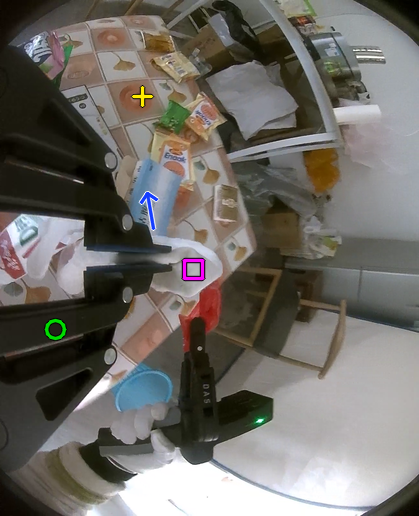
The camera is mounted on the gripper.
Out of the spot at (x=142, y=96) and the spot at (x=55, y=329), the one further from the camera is the spot at (x=142, y=96).
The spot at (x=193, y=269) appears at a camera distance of 12.7 cm.
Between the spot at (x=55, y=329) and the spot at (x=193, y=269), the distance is 9.3 cm.
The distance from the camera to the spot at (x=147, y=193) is 24.6 cm.
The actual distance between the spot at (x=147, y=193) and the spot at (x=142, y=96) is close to 21.4 cm.
